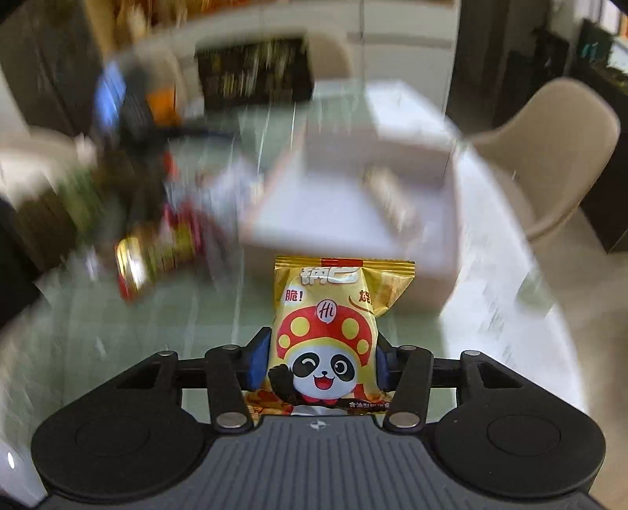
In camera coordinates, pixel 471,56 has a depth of 84.1 inches.
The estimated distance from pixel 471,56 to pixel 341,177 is 122.9 inches.
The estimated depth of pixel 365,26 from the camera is 35.6 inches.
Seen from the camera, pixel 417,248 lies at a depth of 11.5 inches.
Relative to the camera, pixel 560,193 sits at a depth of 23.8 inches.
